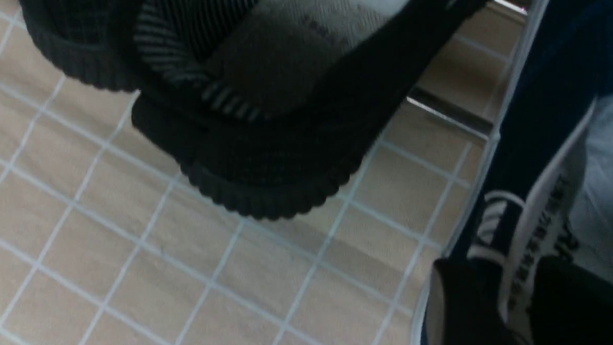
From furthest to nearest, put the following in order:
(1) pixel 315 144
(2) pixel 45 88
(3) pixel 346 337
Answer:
(2) pixel 45 88, (3) pixel 346 337, (1) pixel 315 144

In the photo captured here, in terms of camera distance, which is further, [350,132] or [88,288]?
[88,288]

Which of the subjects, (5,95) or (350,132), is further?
(5,95)

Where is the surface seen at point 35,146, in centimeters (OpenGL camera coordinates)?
(-16.1, 1.5, -28.1)

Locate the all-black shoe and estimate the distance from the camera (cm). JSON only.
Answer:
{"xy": [259, 162], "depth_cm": 15.4}

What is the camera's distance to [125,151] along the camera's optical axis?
0.28 m

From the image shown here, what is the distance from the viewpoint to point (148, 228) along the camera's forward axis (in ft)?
0.87

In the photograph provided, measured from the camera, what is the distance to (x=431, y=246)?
0.835 feet

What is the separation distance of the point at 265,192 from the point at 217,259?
10.8 centimetres

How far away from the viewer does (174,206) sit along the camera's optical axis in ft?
0.88

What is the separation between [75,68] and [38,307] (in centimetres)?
14.2

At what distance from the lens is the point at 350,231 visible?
0.26 m

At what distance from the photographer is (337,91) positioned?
0.491ft

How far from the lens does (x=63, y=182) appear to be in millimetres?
274

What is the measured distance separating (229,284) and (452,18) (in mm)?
174

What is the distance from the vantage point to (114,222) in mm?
267

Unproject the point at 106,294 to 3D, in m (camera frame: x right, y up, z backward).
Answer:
(-0.109, -0.067, -0.257)

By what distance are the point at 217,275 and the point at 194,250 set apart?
0.063 feet
